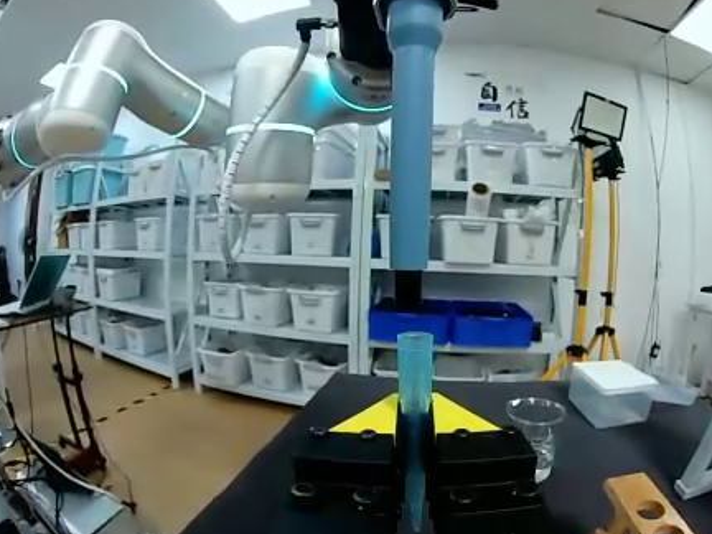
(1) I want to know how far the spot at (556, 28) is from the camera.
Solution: 1.709 m
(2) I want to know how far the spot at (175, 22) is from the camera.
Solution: 1.890 m
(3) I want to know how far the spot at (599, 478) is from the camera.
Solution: 0.257 m
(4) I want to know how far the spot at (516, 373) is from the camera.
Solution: 1.877 m
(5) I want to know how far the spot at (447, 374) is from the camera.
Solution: 1.873 m
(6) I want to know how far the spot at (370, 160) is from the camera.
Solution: 1.807 m
